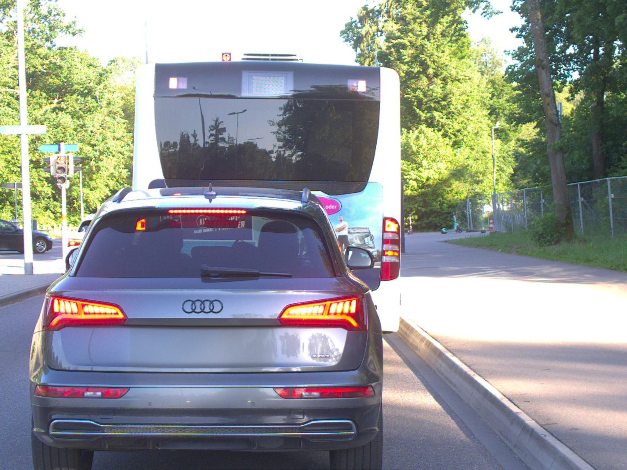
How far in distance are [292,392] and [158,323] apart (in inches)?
29.0

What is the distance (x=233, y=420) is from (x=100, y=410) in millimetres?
652

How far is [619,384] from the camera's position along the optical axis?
10.3 meters

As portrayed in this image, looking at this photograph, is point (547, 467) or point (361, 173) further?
point (361, 173)

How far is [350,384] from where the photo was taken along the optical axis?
6608 mm

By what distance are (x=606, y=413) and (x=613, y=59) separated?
152 ft

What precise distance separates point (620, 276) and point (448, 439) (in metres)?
16.3

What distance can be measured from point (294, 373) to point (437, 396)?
472cm

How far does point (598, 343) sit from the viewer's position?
13.2 m

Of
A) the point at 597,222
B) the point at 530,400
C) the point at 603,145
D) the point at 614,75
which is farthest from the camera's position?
the point at 603,145

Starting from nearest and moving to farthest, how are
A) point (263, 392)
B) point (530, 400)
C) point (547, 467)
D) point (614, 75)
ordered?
1. point (263, 392)
2. point (547, 467)
3. point (530, 400)
4. point (614, 75)

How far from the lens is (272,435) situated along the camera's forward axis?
654 centimetres

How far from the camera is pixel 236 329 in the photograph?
21.4ft

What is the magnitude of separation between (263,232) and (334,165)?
554 cm

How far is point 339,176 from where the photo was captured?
40.4 feet

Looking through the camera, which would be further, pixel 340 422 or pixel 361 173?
pixel 361 173

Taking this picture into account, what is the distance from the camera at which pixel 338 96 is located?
12.4 meters

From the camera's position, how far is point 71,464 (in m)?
6.99

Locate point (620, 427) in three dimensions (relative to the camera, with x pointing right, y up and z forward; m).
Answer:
(1.92, -1.20, 8.46)

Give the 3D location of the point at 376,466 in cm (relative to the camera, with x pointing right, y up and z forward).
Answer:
(33, -121, 709)

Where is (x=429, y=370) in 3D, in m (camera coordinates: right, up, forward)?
(1.09, -1.28, 12.71)

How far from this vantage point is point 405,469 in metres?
8.11

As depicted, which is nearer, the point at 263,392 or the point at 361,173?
the point at 263,392
